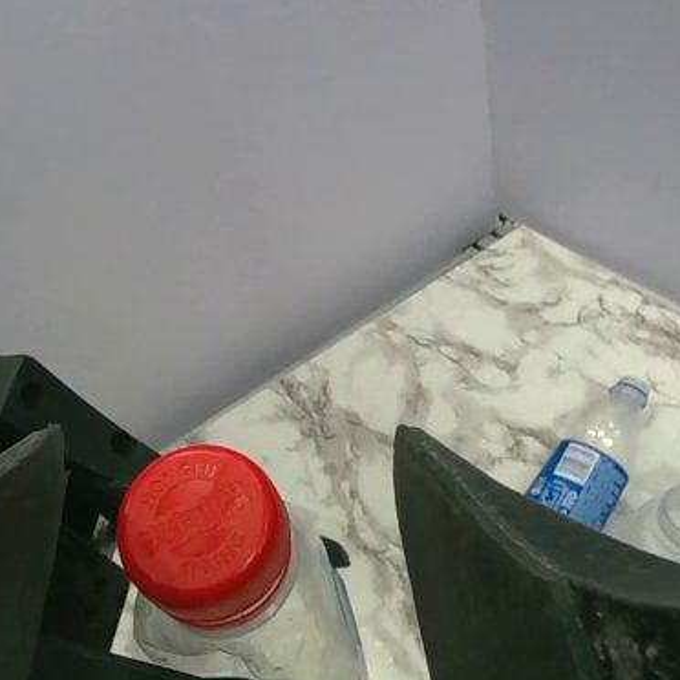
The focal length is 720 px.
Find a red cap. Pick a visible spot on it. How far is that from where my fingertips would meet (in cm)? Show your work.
Where the fingertips would meet: at (226, 446), depth ≈ 14.9 cm
Red cap: at (205, 547), depth ≈ 13.5 cm
Forward = object depth - fingertip depth = 13.5 - 14.9 = -1.4 cm
Right of the fingertips ≈ -0.3 cm
Down from the fingertips ≈ 1.7 cm
Straight-line distance = √(forward² + right² + down²) = √((-1.4)² + (-0.3)² + 1.7²) = 2.2 cm
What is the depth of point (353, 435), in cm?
73.9
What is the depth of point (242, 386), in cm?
85.1
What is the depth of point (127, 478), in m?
0.21
